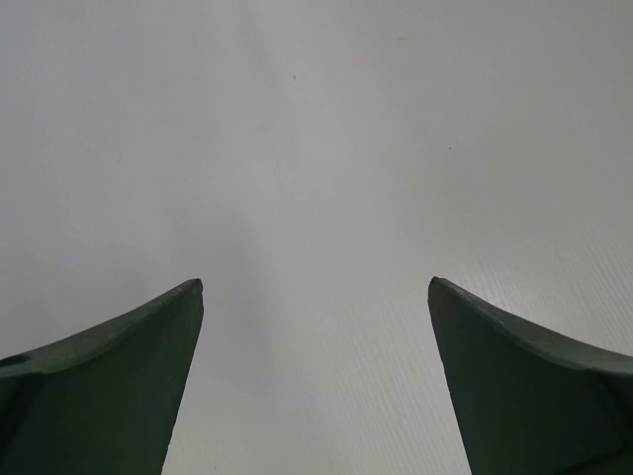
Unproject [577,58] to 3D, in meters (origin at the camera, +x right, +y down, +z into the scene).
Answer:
(0.235, -0.166, 0.350)

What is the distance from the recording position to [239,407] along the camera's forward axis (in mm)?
294

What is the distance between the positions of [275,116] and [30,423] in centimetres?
31.0

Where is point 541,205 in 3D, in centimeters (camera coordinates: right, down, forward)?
(18.8, -3.0, 32.5)

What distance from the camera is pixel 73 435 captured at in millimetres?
71

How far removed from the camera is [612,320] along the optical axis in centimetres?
30.7

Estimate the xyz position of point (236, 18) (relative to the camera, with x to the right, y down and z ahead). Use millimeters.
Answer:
(-77, -206, 355)

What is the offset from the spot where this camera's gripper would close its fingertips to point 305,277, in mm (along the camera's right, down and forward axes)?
(-10, 12, 163)

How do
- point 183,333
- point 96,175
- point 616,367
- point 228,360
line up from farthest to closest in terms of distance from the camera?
point 96,175, point 228,360, point 183,333, point 616,367

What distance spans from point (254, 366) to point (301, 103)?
22.5cm

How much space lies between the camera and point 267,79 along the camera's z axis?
0.344m

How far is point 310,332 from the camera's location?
305mm

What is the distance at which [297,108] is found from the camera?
0.339 meters

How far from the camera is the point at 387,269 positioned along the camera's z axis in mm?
314

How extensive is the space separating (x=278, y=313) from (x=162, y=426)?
0.197m

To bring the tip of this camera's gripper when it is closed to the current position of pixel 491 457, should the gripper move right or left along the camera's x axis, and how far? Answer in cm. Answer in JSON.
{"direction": "right", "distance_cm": 4.5}

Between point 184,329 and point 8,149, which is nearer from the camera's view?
point 184,329

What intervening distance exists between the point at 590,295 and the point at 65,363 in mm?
360

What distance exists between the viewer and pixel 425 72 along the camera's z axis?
13.64 inches

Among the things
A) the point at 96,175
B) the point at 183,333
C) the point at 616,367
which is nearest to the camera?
the point at 616,367

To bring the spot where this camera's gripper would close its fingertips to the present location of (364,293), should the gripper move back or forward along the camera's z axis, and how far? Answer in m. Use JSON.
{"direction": "forward", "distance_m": 0.161}

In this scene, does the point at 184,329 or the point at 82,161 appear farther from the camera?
the point at 82,161

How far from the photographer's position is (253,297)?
1.015ft

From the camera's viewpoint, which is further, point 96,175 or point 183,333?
point 96,175

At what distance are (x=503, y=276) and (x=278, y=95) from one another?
24.6cm

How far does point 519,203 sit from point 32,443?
346 mm

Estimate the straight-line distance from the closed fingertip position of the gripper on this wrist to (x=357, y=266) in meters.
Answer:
0.168
